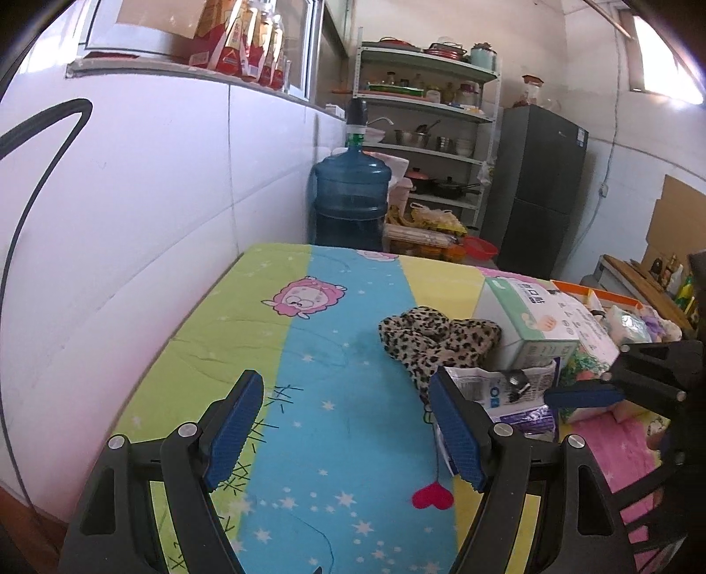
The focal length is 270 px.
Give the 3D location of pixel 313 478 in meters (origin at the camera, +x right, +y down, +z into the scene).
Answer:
(-0.022, 0.110, 0.143)

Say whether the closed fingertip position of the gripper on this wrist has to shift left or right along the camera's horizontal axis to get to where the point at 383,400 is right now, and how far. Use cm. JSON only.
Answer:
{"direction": "right", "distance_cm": 2.7}

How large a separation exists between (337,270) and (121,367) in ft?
0.917

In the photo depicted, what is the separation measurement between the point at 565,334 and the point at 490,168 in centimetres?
189.3

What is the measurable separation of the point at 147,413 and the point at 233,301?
159mm

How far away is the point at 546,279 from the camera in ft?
6.067

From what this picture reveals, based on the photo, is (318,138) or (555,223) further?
(555,223)

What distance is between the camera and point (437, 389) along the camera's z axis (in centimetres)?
10.7

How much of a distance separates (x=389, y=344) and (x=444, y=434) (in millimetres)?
134

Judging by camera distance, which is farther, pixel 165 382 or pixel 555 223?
pixel 555 223

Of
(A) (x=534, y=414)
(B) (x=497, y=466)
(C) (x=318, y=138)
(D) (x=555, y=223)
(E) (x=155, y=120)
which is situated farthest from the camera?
(D) (x=555, y=223)

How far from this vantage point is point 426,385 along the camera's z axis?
192 mm

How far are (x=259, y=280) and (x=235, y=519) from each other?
0.269 meters

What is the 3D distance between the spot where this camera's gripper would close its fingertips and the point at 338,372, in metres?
0.091

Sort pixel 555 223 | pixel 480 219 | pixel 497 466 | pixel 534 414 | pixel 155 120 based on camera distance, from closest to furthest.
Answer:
1. pixel 497 466
2. pixel 534 414
3. pixel 155 120
4. pixel 555 223
5. pixel 480 219

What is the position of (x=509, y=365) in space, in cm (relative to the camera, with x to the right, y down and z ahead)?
(12.4, 4.9, 17.9)

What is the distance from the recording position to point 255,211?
45.9 centimetres

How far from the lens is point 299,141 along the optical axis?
64.6cm

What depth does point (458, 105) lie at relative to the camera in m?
1.500

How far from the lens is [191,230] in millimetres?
276

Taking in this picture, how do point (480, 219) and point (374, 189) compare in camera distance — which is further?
point (480, 219)

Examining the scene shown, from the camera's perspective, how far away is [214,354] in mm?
222

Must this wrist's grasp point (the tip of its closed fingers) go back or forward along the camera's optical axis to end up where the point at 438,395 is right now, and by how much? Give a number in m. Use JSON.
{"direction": "back", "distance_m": 0.025}

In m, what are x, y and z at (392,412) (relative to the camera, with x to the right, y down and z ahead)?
(0.033, 0.082, 0.189)

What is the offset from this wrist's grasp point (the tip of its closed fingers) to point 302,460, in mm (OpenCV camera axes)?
(-30, 67, 23)

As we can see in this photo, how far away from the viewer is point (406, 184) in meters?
1.307

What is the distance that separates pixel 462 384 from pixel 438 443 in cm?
4.7
